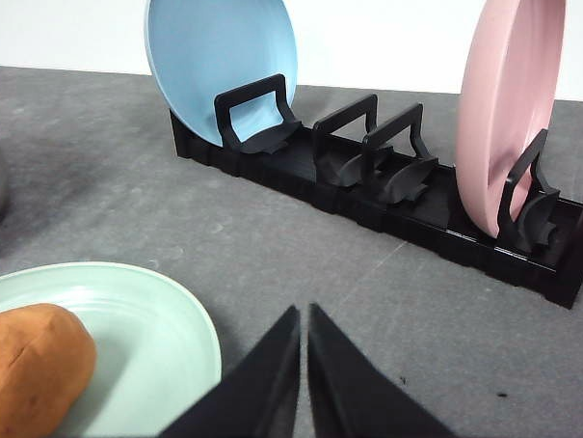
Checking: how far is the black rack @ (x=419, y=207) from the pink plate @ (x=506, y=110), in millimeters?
106
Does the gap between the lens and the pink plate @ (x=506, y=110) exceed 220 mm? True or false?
True.
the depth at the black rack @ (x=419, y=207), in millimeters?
388
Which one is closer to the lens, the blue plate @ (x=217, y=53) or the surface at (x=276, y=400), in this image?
surface at (x=276, y=400)
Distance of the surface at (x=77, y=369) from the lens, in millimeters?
221
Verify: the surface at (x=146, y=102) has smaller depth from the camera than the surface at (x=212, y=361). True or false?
False.
